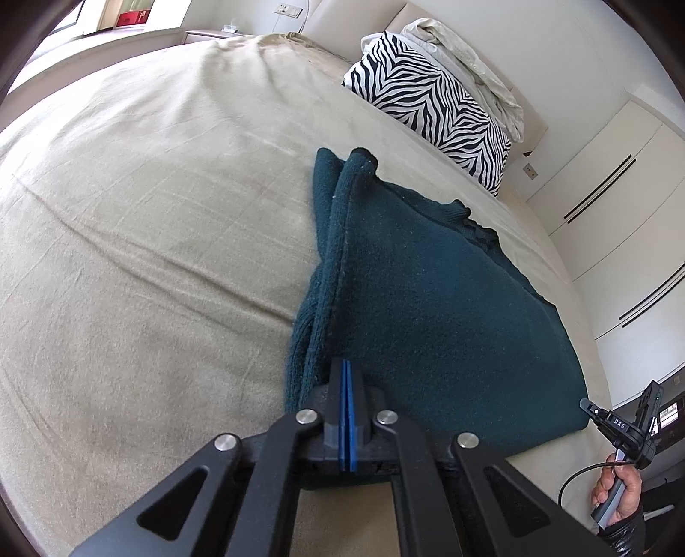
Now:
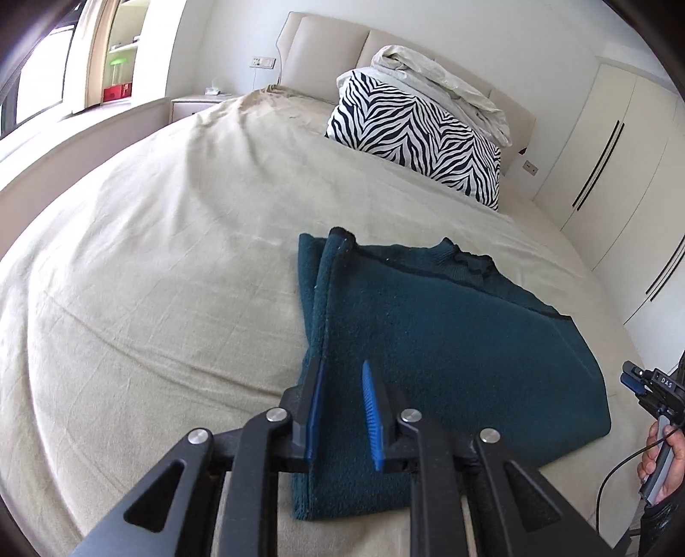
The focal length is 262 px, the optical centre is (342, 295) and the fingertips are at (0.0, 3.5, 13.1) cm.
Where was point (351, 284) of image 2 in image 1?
[370, 207]
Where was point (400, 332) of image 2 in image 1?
[418, 268]
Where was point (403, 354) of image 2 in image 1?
[422, 292]
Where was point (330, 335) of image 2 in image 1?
[349, 249]
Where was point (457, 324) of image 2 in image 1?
[470, 280]
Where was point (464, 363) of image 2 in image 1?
[478, 322]
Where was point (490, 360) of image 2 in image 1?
[498, 325]
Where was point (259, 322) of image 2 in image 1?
[262, 224]
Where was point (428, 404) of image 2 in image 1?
[446, 352]
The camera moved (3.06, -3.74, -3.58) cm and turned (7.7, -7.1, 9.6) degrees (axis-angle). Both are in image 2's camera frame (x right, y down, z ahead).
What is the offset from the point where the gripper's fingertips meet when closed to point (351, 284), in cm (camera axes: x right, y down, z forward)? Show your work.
In image 1: (370, 207)
Lens distortion: small
With the camera's turn undone = (370, 207) rotated by (-7.7, 7.1, -9.6) degrees = (390, 237)
Shift in y = 237 − 284 = -47 px
Pixels from centre = 237 − 295 = -58 px
Depth = (focal length × move down − pixels from centre × move ahead) / shift = (262 × (-3.74) − (-58) × (-3.58)) / (-47) = (-979.88 − 207.64) / (-47) = -1187.52 / (-47) = 25.3 cm
Right of the camera = (x − centre x) × depth / focal length = (351 − 342) × 25.3 / 262 = 0.9 cm
Down from the camera = (y − centre y) × depth / focal length = (284 − 295) × 25.3 / 262 = -1.1 cm
From the fingertips = (right, down, depth) − fingertips = (0.9, -1.1, 25.3) − (0.0, 3.5, 13.1) = (0.9, -4.6, 12.2) cm
Between the fingers? no
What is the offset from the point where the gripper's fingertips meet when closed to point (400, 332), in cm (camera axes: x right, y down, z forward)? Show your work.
In image 1: (418, 268)
Lens distortion: small
With the camera's turn undone = (418, 268) rotated by (-7.7, 7.1, -9.6) degrees = (451, 287)
Shift in x = 451 − 400 = 51 px
Pixels from centre = 451 − 342 = 109 px
Depth = (focal length × move right − pixels from centre × move ahead) / shift = (262 × 3.06 − 109 × (-3.58)) / 51 = (801.72 − (-390.22)) / 51 = 1191.94 / 51 = 23.4 cm
Right of the camera ≈ 5.3 cm
Down from the camera ≈ 3.4 cm
From the fingertips = (right, down, depth) − fingertips = (5.3, 3.4, 23.4) − (0.0, 3.5, 13.1) = (5.3, -0.1, 10.3) cm
Between the fingers? no
